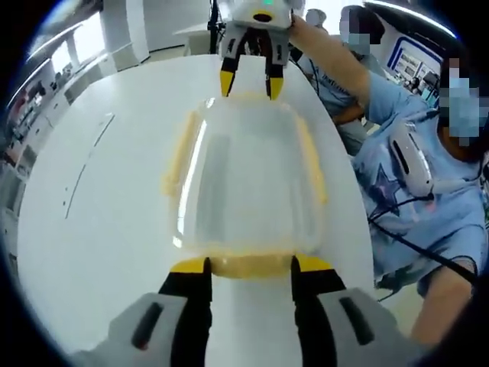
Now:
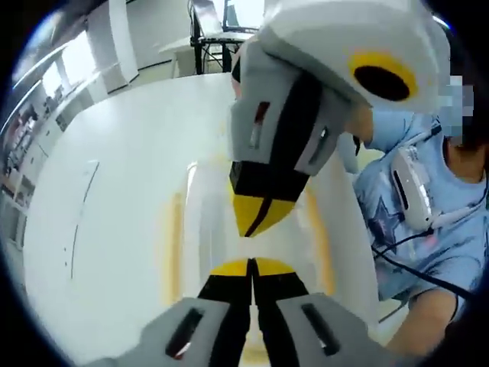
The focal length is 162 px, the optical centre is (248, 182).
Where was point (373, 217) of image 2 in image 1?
[374, 184]
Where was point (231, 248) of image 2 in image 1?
[232, 180]
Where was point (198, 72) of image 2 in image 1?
[211, 52]
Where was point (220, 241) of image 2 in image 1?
[222, 174]
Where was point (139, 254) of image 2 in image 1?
[138, 186]
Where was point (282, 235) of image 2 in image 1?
[283, 174]
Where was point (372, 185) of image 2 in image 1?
[372, 155]
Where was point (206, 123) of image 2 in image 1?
[218, 86]
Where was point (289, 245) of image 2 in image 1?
[289, 184]
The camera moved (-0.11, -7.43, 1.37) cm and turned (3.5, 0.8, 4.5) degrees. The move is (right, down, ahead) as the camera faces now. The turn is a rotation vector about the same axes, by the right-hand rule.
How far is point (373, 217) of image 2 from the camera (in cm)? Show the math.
Same point in image 1: (374, 184)
Lens distortion: too large to triangulate
Estimated depth ≈ 26.6 cm
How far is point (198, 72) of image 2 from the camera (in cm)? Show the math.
Same point in image 1: (211, 52)
Lens distortion: too large to triangulate
Estimated depth ≈ 68.9 cm
